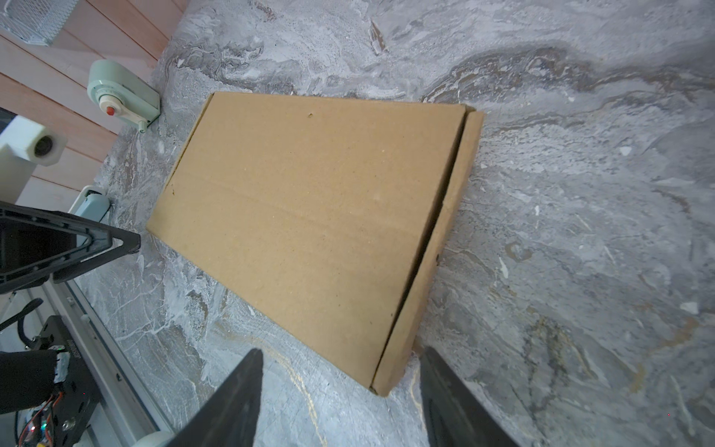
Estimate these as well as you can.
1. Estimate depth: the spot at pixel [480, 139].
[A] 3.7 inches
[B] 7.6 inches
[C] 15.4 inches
[B] 7.6 inches
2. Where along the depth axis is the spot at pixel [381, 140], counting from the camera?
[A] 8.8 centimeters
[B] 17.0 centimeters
[B] 17.0 centimeters
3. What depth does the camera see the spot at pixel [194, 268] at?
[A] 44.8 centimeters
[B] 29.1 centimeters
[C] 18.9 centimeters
[B] 29.1 centimeters
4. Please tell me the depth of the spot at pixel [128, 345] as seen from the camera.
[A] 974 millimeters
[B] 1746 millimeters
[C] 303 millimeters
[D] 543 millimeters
[C] 303 millimeters
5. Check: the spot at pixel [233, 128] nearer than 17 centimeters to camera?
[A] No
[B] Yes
[A] No
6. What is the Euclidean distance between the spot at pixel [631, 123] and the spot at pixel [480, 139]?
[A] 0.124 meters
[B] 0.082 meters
[B] 0.082 meters
